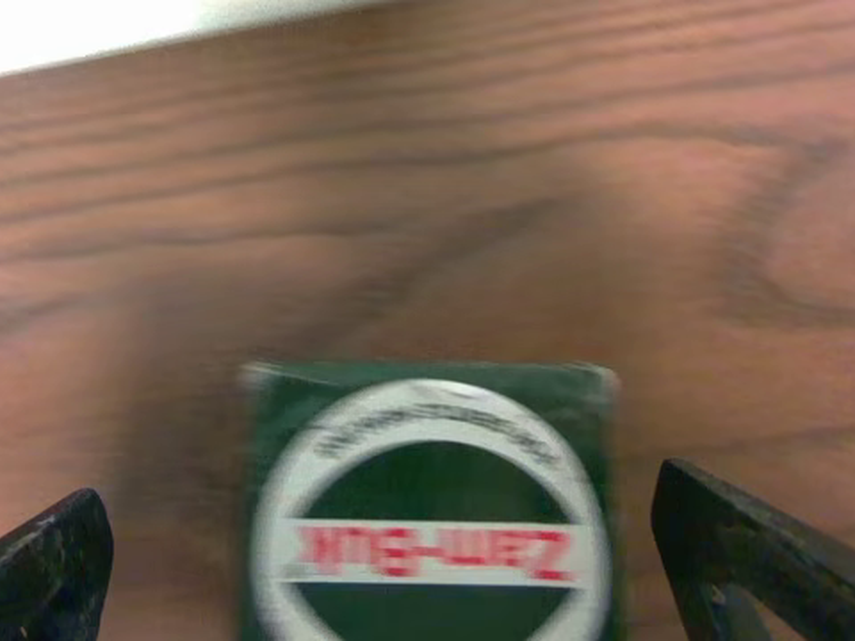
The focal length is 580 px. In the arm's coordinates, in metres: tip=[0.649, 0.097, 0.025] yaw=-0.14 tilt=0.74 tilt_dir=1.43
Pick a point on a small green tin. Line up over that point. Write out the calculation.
Small green tin: at (428, 510)
Spot straight below the gripper: (364, 530)
Gap right in the picture ≈ 0.010 m
Gap up in the picture ≈ 0.003 m
Picture right, in the arm's axes = (cos(yaw), sin(yaw)) = (cos(-0.14), sin(-0.14)) = (0.990, -0.140)
Picture up, in the arm's axes = (-sin(yaw), cos(yaw)) = (0.140, 0.990)
Move = gap right × picture right + gap up × picture up = 0.010 × (0.990, -0.140) + 0.003 × (0.140, 0.990) = (0.010, 0.002) m
New position = tip + move = (0.649, 0.097) + (0.010, 0.002) = (0.659, 0.099) m
Distance to move = √(0.010² + 0.002²) = 0.010 m
Lined up to begin with (within 0.02 m)? 0.010 < 0.02, so yes
